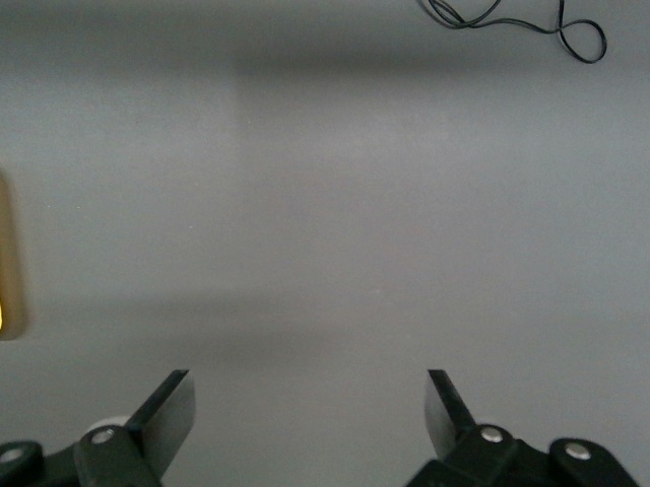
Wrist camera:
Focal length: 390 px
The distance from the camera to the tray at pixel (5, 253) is 57.5 cm.
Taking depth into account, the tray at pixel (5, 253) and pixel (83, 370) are 21.0 cm apart.
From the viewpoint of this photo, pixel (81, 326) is 59.5 cm away.
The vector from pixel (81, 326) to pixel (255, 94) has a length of 43.6 cm.
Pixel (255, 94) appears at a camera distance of 55.0 cm.
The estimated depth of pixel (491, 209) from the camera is 58.2 cm.
